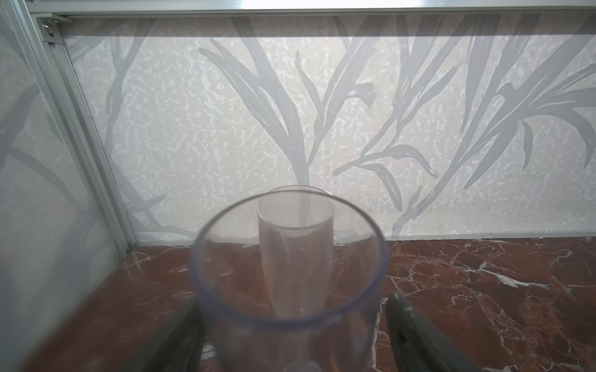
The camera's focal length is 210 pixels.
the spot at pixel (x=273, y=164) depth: 41 cm.
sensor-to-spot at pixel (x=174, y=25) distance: 32 cm.
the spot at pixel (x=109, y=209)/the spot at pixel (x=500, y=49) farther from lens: The spot at pixel (x=109, y=209).
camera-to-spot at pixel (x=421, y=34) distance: 34 cm.
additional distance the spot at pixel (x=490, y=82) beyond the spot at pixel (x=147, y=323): 8 cm.
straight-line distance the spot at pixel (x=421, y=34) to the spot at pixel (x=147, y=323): 58 cm.
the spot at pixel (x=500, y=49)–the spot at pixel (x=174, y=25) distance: 53 cm.
